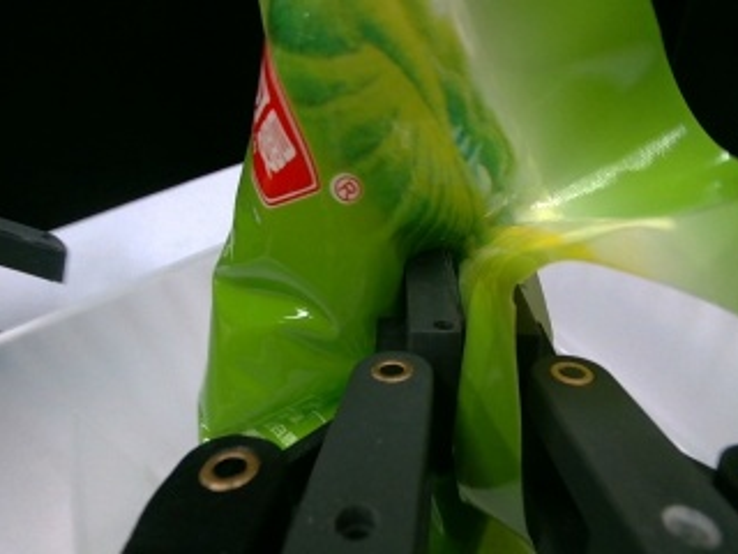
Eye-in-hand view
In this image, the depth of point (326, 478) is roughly 0.054 metres.
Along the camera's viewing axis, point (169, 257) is 0.338 metres out.
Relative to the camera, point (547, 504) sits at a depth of 0.068 metres.
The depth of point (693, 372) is 0.196 metres.
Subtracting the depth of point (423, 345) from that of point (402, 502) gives -0.030 metres.
